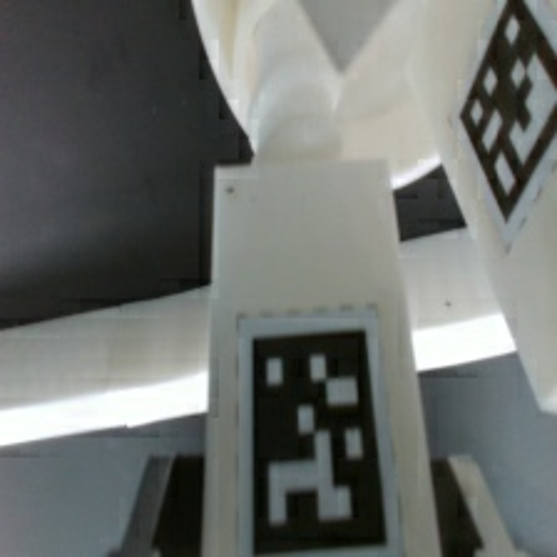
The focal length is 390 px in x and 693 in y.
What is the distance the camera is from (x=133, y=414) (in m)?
0.20

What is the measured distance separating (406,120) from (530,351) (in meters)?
0.07

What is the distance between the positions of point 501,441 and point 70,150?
0.29 metres

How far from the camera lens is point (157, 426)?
0.906 feet

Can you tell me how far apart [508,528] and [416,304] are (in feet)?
0.89

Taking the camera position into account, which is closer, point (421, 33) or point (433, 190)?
point (421, 33)

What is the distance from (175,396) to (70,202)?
0.07 metres

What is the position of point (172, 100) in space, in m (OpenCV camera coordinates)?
(-0.044, -0.039, 0.157)

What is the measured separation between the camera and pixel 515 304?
0.282ft

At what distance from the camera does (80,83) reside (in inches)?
6.04

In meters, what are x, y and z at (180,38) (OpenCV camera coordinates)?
(-0.038, -0.049, 0.145)

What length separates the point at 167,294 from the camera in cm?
21.0

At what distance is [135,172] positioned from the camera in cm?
17.3

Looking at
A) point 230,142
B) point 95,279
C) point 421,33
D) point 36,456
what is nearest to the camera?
point 421,33

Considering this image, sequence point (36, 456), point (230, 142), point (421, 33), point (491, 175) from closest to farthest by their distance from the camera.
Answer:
1. point (491, 175)
2. point (421, 33)
3. point (230, 142)
4. point (36, 456)

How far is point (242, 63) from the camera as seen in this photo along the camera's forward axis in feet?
0.39

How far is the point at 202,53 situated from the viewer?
0.15m

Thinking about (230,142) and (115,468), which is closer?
(230,142)

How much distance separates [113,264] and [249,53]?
0.12 meters

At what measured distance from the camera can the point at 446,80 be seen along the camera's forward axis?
0.10 metres

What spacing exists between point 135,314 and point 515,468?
0.953 feet

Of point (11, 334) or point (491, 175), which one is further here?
point (11, 334)

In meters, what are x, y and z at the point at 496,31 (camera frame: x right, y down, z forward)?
(0.047, -0.030, 0.086)
